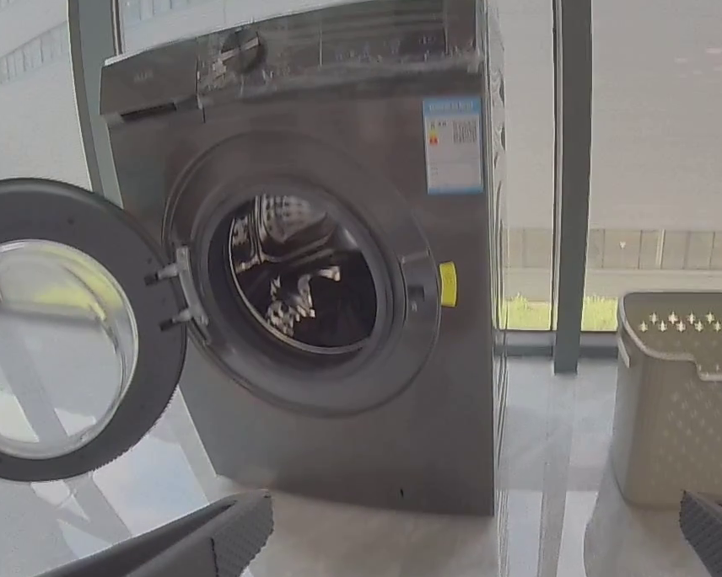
Input: Tell me if pixel (321, 190) is beyond 12 in from the camera.
1. No 2. Yes
Output: 2.
Input: how far away is pixel (459, 546) from pixel (94, 371)
1. 9.3 in 2. 15.2 in 3. 24.9 in 4. 5.7 in
Output: 3.
Input: Report the depth value at pixel (177, 128).
1. 37.6 in 2. 23.5 in
Output: 2.
Input: Estimate the camera's range to pixel (94, 371).
1. 10.7 in 2. 22.9 in 3. 5.0 in
Output: 2.
